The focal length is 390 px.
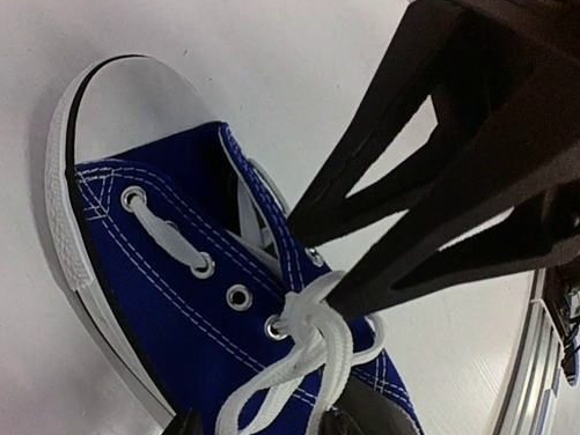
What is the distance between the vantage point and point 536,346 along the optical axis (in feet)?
1.160

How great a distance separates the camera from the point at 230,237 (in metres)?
0.139

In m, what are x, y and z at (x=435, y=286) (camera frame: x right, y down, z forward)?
(0.041, 0.019, 0.103)

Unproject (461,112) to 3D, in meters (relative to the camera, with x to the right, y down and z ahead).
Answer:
(0.053, -0.032, 0.112)

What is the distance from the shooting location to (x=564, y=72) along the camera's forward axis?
6.6cm

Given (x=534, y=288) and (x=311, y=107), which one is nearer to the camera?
(x=311, y=107)

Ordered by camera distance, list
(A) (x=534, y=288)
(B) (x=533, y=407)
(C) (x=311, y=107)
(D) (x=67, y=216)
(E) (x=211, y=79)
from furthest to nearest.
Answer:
(A) (x=534, y=288) → (B) (x=533, y=407) → (C) (x=311, y=107) → (E) (x=211, y=79) → (D) (x=67, y=216)

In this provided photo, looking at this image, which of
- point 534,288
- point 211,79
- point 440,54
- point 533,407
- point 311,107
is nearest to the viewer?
point 440,54

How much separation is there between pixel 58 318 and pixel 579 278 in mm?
567

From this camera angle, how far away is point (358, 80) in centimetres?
33.8

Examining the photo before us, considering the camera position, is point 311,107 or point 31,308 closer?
point 31,308

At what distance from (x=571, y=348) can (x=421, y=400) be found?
0.342 meters

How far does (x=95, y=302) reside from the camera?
0.411 feet

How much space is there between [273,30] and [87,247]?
0.786ft

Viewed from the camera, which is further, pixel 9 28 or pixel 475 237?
pixel 9 28

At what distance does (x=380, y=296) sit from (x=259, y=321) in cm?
5.4

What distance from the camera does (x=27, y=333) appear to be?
0.402ft

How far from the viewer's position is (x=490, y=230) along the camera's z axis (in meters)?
0.107

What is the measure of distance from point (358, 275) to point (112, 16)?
0.215 metres

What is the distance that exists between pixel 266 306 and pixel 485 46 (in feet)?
0.358

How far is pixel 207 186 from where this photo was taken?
0.145m

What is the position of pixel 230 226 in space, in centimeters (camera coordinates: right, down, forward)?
(-2.2, 0.3, 14.4)

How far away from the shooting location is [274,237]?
0.447 ft
